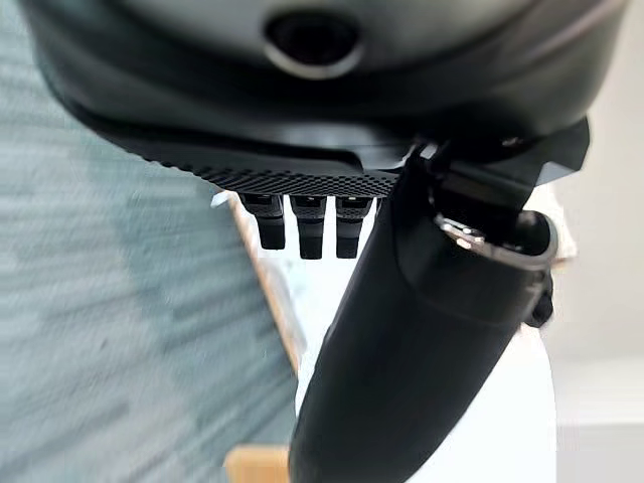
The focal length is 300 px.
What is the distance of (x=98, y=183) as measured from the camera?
616 millimetres

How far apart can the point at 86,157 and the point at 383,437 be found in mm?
786

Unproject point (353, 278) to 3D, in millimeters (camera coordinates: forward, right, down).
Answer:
(73, 4, 6)

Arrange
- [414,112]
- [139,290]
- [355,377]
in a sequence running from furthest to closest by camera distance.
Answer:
[139,290], [355,377], [414,112]

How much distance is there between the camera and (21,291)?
0.471 meters

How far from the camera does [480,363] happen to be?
0.207 ft

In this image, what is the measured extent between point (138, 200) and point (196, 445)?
514 mm

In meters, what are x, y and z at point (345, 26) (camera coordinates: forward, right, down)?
(0.041, 0.001, -0.030)

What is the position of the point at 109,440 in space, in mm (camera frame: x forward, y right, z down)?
(485, -363, 299)

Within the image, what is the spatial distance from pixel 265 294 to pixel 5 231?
513mm

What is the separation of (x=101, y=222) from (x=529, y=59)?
736 mm

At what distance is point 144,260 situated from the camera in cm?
63.2

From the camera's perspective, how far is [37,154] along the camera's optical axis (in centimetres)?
55.3

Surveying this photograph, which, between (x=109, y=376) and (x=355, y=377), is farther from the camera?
(x=109, y=376)

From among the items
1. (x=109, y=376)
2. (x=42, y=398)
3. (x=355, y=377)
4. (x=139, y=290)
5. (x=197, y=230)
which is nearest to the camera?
(x=355, y=377)

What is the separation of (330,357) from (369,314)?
19 millimetres

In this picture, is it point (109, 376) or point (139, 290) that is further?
point (139, 290)

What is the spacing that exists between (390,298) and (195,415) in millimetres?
681

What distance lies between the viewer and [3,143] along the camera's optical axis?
518 millimetres

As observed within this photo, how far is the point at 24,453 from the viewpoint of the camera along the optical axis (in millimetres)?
406

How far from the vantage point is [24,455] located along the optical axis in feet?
1.330

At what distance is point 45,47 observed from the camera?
0.045 m

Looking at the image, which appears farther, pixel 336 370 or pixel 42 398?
pixel 42 398
